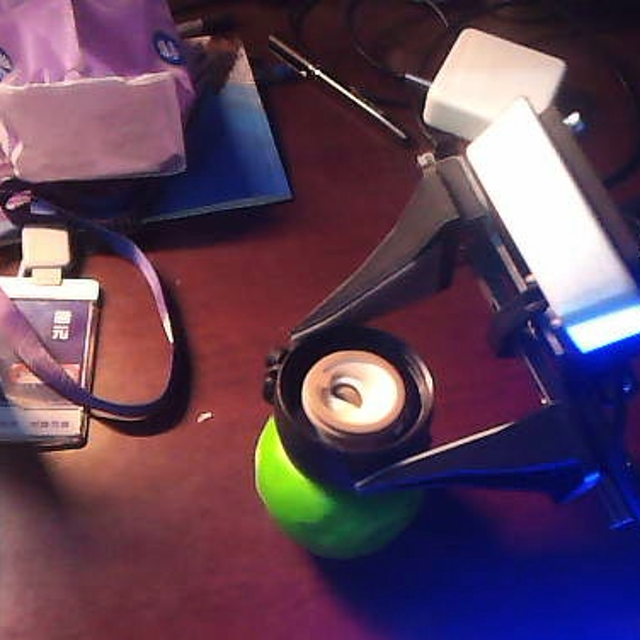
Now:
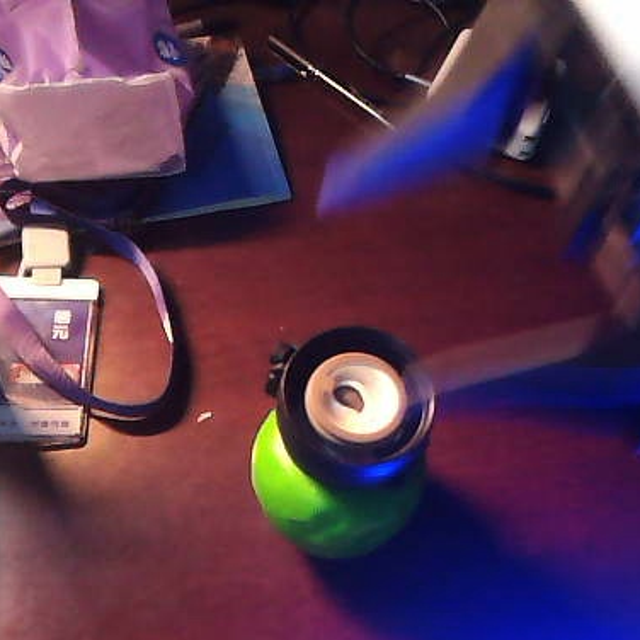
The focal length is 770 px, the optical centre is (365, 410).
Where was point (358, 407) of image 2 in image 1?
[356, 403]
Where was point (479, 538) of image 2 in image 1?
[480, 539]
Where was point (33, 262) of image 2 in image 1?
[33, 262]
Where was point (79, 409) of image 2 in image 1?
[79, 409]
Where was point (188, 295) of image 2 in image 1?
[187, 295]
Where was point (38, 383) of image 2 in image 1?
[38, 384]
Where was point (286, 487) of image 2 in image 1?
[288, 487]
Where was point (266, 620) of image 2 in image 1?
[267, 621]
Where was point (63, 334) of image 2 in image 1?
[63, 334]
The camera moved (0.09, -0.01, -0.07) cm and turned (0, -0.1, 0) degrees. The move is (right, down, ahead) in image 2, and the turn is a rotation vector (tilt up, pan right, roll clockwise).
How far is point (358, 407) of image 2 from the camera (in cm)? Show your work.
Same point in image 1: (356, 403)
Lens distortion: small
Corrected for the turn = (356, 403) rotated by (0, 0.1, 0) degrees = (357, 403)
Parallax in y = 403 − 407 = -4 px, too small to triangulate
Depth ≈ 30.5 cm
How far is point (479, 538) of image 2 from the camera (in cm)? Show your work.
Same point in image 1: (480, 539)
Lens distortion: small
Corrected for the turn = (480, 539) rotated by (0, 0.1, 0) degrees = (481, 539)
Parallax in x = 481 − 479 = 2 px, too small to triangulate
Depth ≈ 39.5 cm
